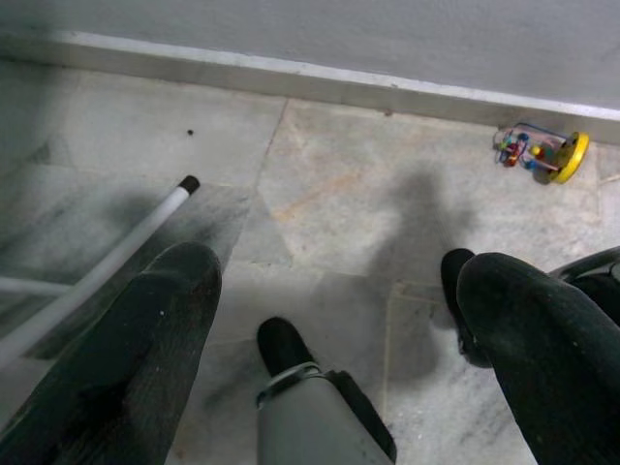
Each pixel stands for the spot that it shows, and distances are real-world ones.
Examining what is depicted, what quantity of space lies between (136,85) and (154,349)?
2.438 feet

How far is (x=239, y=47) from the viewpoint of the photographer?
1.915 feet

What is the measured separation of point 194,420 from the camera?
63.2 centimetres

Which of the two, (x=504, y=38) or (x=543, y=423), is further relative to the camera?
(x=504, y=38)

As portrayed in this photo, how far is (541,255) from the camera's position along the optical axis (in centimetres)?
67.8

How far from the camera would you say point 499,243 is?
2.221ft

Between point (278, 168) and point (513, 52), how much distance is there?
386 mm

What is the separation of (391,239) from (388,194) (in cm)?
7.9

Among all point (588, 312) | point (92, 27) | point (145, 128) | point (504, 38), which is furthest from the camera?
point (145, 128)

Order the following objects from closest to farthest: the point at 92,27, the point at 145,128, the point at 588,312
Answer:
the point at 588,312 < the point at 92,27 < the point at 145,128

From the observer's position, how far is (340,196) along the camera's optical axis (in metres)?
0.679

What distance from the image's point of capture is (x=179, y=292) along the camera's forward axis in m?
0.071

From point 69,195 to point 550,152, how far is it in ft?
2.743

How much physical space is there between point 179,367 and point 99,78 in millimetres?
769

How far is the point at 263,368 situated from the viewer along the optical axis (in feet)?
2.114

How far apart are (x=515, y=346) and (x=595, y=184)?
30.52 inches

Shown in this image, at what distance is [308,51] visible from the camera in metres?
0.574

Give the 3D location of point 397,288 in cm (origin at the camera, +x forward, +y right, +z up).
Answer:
(66.5, 14.1, -9.5)

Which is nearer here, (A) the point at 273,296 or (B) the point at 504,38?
(B) the point at 504,38

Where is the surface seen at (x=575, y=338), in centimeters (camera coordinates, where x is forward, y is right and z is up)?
(6.4, 4.3, -1.7)

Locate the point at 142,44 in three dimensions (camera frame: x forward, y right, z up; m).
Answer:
(0.599, -0.263, 0.289)

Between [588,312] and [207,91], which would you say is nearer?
[588,312]

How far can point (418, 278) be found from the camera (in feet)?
2.189
